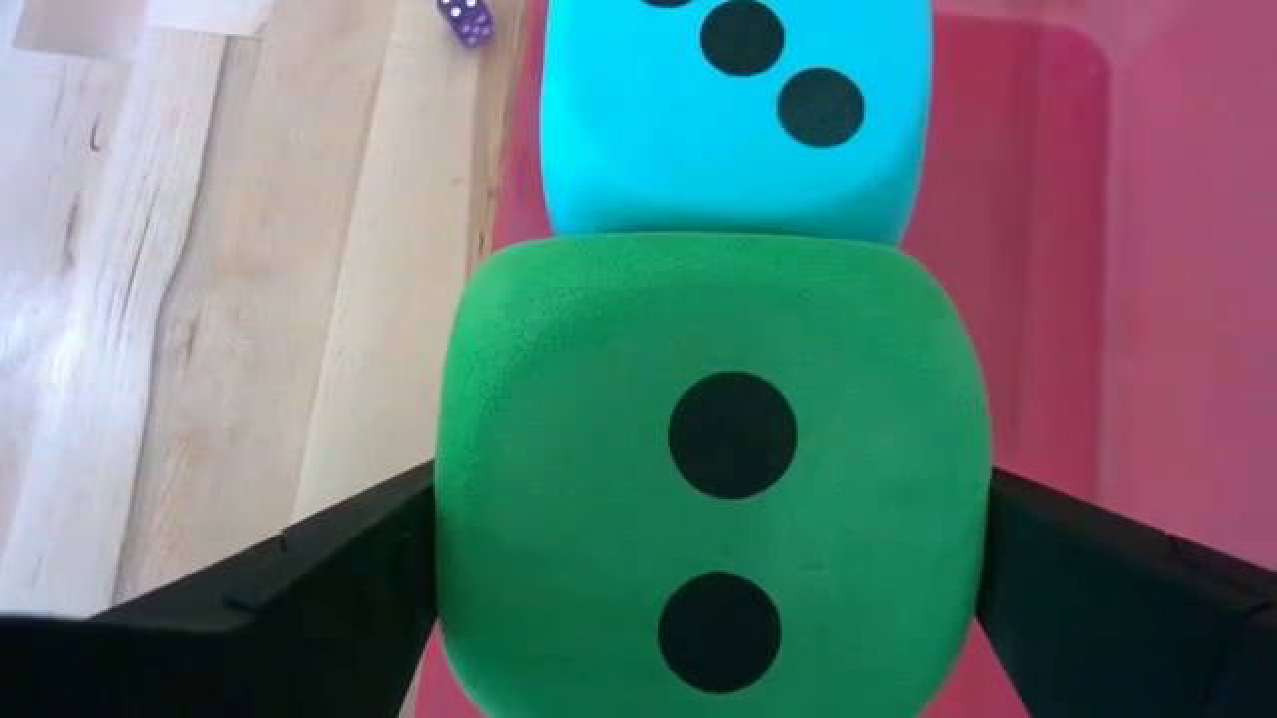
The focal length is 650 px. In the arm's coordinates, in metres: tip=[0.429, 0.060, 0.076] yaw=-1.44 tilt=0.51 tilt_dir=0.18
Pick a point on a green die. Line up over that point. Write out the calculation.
Green die: at (713, 479)
Spot straight below the gripper: (703, 476)
Offset right in the image ≈ 0.000 m
Offset up in the image ≈ 0.000 m
Image right, in the arm's axes = (cos(yaw), sin(yaw)) = (cos(-1.44), sin(-1.44)) = (0.130, -0.991)
Image up, in the arm's axes = (-sin(yaw), cos(yaw)) = (0.991, 0.130)
Move = offset right × image right + offset up × image up = 0.000 × (0.130, -0.991) + 0.000 × (0.991, 0.130) = (0.000, 0.000) m
Goal = tip + move = (0.429, 0.060) + (0.000, 0.000) = (0.429, 0.060) m
Distance to move = √(0.000² + 0.000²) = 0.000 m
Lined up to begin with (within 0.02 m)? 0.000 < 0.02, so yes
